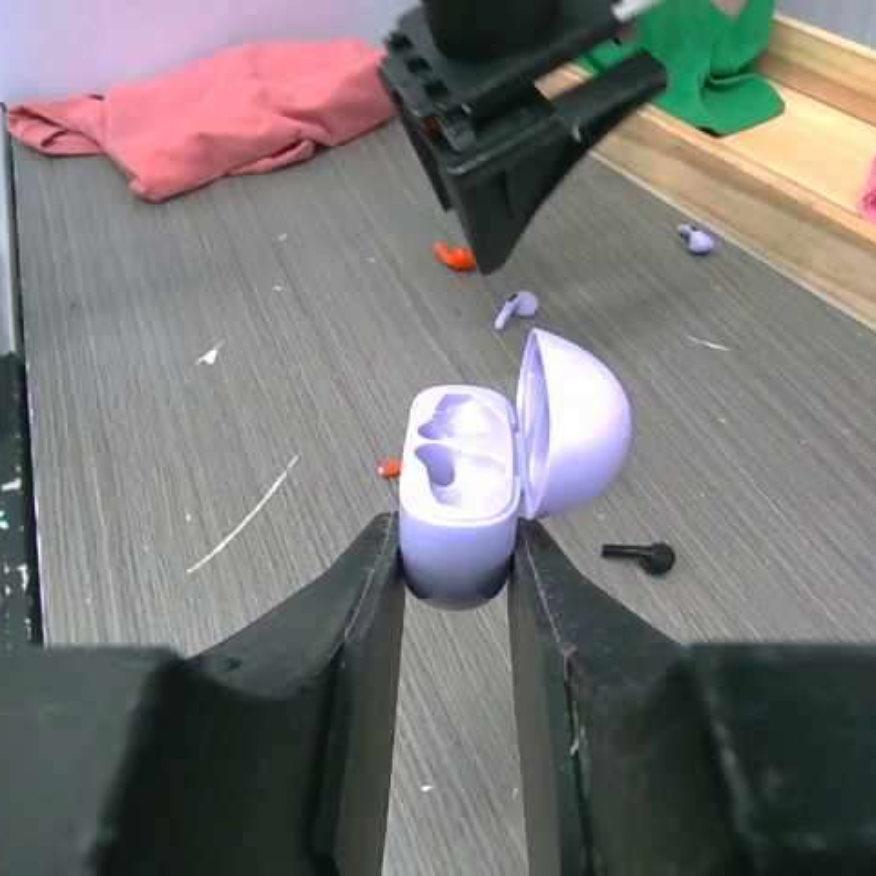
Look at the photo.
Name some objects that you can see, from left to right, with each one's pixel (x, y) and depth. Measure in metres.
pink cloth: [250, 108], 0.531 m
black earbud: [657, 559], 0.319 m
lavender earbud: [698, 241], 0.473 m
green cloth: [710, 55], 0.605 m

